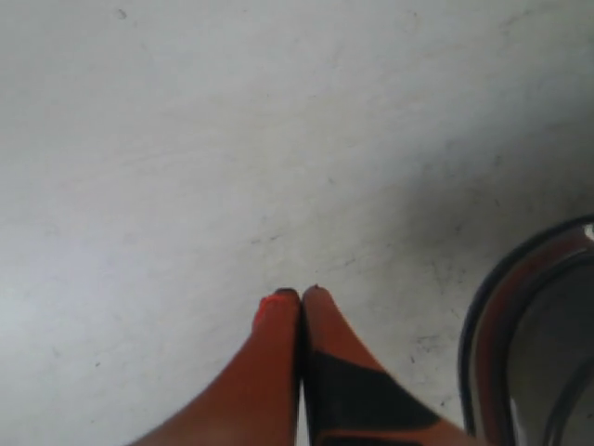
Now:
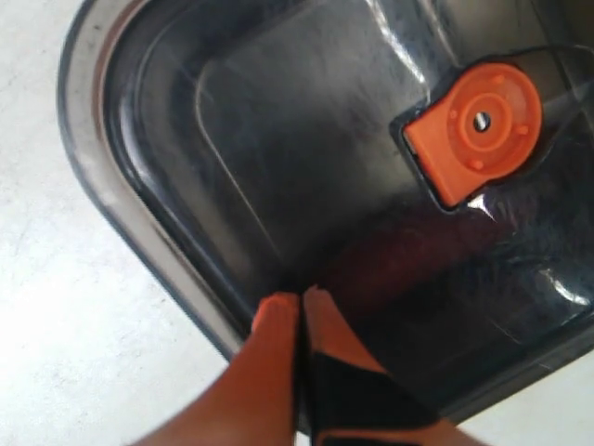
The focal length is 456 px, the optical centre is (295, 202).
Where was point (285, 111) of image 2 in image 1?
out of view
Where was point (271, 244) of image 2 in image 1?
out of view
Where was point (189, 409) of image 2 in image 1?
on the gripper
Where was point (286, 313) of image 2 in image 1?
on the gripper
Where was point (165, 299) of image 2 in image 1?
out of view
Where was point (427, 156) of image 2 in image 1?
out of view
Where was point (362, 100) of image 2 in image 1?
out of view
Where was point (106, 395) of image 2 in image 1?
out of view
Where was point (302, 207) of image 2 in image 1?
out of view
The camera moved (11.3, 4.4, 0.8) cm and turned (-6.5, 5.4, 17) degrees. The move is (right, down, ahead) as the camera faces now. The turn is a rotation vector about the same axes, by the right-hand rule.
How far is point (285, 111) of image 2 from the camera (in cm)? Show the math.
Match in image 1: out of view, so can't triangulate
Depth by eye ~ 17.4 cm
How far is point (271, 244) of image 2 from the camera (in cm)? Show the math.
Match in image 1: out of view, so can't triangulate
Depth by eye ~ 18.3 cm
